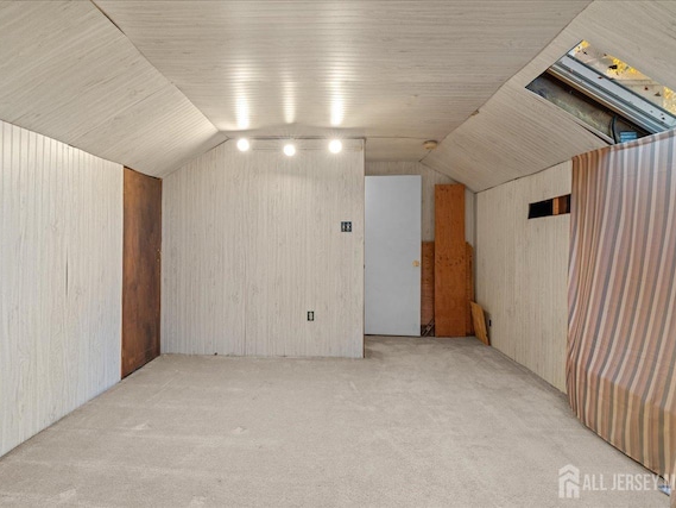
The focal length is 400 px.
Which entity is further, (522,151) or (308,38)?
(522,151)

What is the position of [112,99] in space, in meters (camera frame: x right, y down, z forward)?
(-1.63, -1.11, 2.83)

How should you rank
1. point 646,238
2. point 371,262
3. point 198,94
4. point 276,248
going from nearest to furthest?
point 646,238
point 198,94
point 276,248
point 371,262

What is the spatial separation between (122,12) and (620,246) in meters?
3.39

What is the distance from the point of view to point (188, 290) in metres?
4.80

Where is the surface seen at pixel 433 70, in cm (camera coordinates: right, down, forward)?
(68, -131, 290)

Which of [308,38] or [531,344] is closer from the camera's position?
[308,38]

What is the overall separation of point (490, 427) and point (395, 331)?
3.03 metres

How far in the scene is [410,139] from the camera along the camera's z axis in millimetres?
4819

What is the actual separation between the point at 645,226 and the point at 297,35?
247 centimetres

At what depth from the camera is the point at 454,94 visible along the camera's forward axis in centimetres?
335

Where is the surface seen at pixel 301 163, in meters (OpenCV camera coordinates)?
(-0.45, -1.09, 4.81)

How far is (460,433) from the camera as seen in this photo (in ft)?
9.41

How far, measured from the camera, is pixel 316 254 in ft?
15.8

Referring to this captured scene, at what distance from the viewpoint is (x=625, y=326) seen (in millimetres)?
2710

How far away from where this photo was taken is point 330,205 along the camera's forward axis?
15.7 feet

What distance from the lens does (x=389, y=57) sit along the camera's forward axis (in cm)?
269

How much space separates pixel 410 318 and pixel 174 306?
3.29 metres

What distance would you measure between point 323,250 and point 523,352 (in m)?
2.51

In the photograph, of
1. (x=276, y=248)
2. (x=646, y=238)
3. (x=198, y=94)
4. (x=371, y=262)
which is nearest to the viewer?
(x=646, y=238)

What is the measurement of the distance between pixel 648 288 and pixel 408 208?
3.65m

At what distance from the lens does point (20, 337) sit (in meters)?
2.58

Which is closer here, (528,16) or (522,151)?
(528,16)
